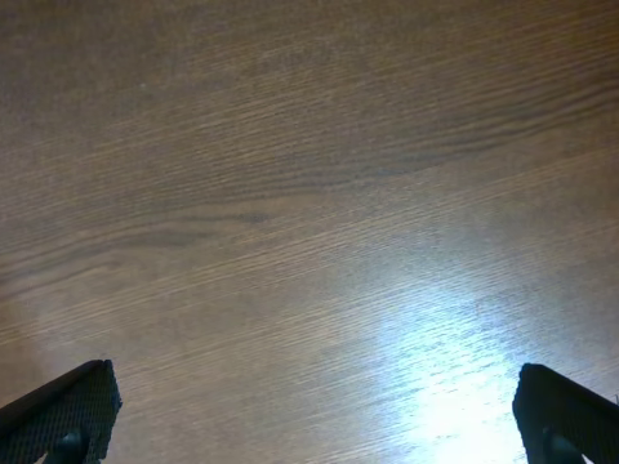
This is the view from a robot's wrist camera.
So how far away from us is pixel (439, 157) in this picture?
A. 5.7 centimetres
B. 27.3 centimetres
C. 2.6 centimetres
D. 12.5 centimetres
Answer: B
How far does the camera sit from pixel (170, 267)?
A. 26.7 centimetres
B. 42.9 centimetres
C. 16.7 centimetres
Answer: A
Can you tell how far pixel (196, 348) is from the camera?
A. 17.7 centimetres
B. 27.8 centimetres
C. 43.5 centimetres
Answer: B
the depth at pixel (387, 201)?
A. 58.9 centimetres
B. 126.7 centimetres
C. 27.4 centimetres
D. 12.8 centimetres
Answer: C
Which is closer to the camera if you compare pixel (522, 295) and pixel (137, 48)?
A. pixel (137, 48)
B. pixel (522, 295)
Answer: A
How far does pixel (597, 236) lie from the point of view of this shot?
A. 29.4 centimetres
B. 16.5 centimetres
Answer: A
